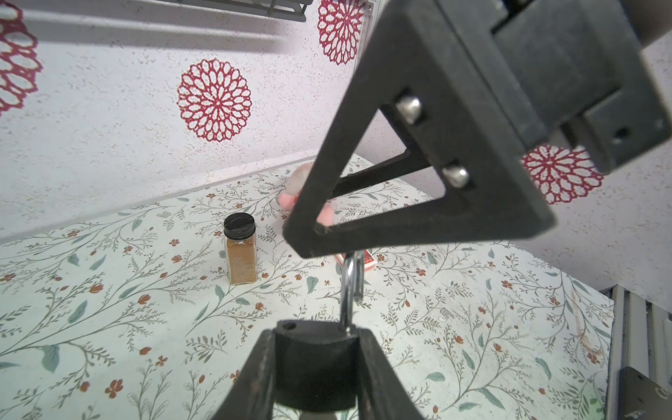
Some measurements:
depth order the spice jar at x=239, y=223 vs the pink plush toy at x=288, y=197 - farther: The pink plush toy.
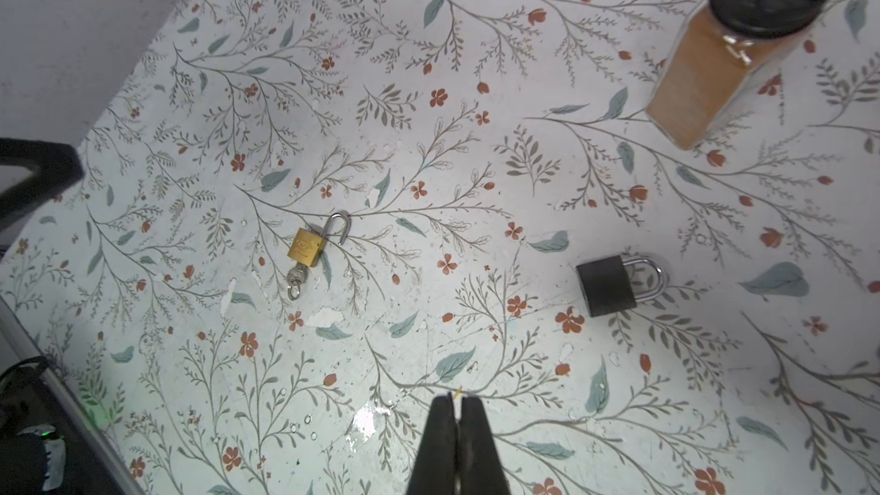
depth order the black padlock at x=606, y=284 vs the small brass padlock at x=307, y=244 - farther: The small brass padlock.
